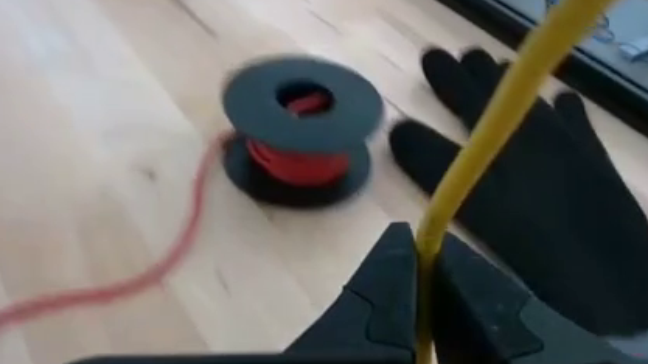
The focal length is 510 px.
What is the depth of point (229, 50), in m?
0.286
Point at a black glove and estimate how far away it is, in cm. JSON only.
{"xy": [550, 209], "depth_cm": 22.0}
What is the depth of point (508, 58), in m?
0.344
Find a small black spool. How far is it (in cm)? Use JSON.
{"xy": [277, 80], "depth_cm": 21.7}
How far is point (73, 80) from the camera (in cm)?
24.2
